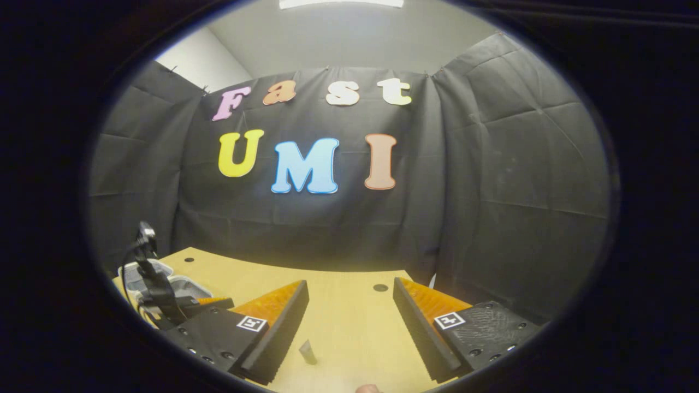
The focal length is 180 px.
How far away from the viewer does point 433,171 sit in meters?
0.846

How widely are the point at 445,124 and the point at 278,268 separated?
128.0 cm

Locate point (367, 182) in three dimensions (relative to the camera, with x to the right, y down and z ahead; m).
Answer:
(0.085, -0.110, 0.870)

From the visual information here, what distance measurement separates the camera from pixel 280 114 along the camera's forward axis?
89.0cm

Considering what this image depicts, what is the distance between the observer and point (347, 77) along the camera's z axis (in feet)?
2.929

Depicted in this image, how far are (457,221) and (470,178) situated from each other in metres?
0.249

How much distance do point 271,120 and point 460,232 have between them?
1.278 m

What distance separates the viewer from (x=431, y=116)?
85.8cm

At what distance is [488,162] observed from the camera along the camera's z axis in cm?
58.4

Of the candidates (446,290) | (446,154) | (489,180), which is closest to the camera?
(489,180)

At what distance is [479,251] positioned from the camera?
1.907ft

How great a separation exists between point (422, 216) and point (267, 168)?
2.936 ft

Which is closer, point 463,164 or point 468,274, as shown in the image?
point 468,274

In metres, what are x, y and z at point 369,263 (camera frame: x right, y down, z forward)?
(0.098, 0.377, 0.865)

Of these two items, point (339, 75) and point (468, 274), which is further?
point (339, 75)

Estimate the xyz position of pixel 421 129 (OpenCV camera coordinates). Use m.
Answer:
(0.407, -0.471, 0.861)

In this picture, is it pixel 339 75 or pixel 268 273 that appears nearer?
pixel 268 273

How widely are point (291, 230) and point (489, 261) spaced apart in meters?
0.964

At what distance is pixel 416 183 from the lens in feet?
2.825

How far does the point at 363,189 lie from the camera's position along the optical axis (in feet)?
2.867

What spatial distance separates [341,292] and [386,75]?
1.466 m

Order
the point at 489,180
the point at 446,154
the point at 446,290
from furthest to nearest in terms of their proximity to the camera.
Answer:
the point at 446,154, the point at 446,290, the point at 489,180

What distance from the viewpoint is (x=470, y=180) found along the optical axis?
2.259 feet
